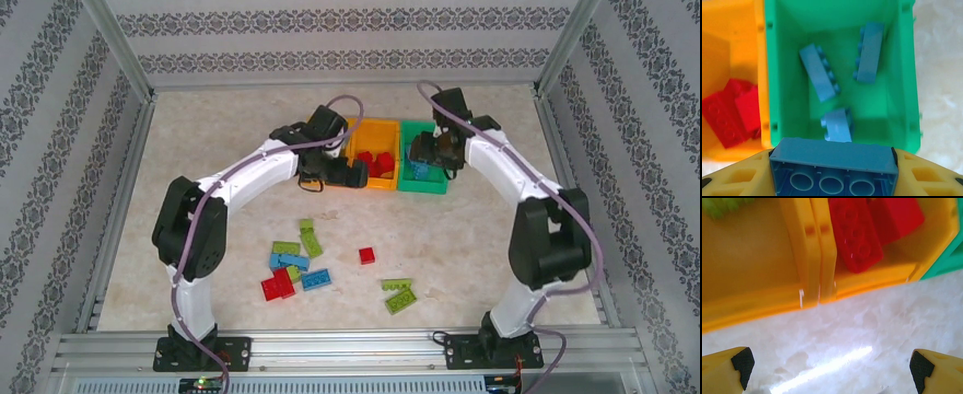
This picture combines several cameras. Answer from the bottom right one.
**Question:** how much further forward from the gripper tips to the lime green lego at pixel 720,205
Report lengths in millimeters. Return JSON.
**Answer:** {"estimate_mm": 92}

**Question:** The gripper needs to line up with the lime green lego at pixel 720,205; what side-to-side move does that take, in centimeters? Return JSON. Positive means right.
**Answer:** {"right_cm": -9.8}

